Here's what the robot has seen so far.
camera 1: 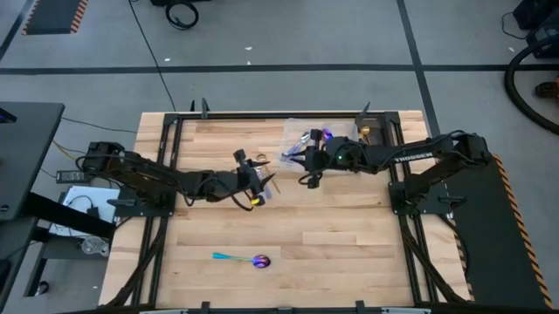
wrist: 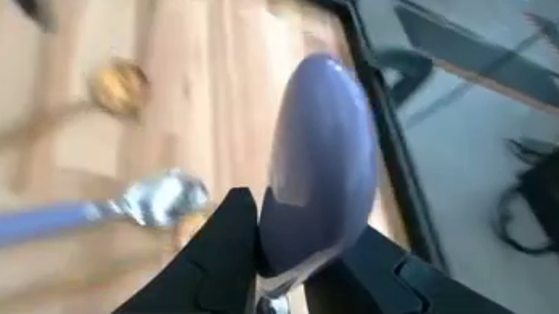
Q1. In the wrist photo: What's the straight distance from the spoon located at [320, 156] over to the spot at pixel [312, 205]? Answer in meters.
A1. 0.007 metres

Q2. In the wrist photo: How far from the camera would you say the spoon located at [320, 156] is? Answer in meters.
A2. 0.065 metres

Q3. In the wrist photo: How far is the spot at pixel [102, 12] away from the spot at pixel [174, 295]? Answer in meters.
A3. 0.395 metres

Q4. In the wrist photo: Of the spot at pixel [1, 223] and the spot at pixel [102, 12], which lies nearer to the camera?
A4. the spot at pixel [1, 223]

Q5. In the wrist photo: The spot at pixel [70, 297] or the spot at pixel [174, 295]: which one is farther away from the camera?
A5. the spot at pixel [70, 297]

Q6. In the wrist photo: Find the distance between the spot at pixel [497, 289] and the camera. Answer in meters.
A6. 1.851 metres

